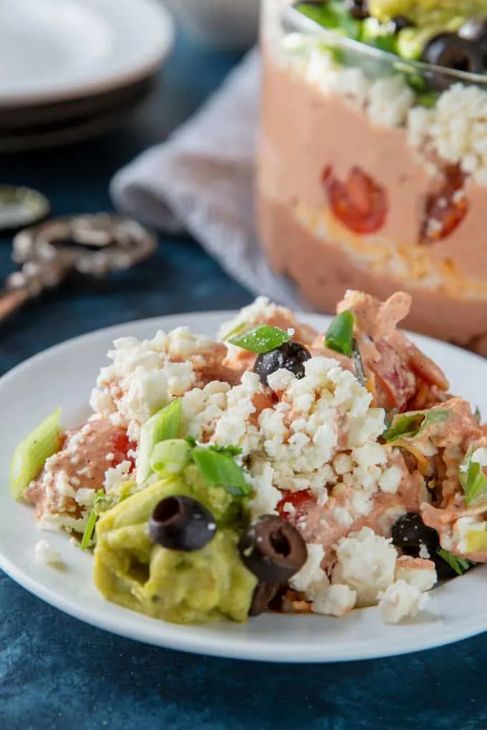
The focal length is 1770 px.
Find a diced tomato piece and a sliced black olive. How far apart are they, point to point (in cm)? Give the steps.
Diced tomato piece: at (445, 207), depth ≈ 81.5 cm
Sliced black olive: at (272, 550), depth ≈ 60.5 cm
Difference across the image ≈ 15.9 cm
Depth difference = 81.5 - 60.5 = 21.0 cm
Distance = √(difference across the image² + depth difference²) = √(15.9² + 21.0²) = 26.3 cm
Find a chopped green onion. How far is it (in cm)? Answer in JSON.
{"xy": [34, 453], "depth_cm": 68.2}
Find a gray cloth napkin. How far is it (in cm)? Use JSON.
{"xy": [210, 184], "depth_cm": 103.2}
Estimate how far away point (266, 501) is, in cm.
61.9
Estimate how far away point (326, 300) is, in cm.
90.2
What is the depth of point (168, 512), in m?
0.605
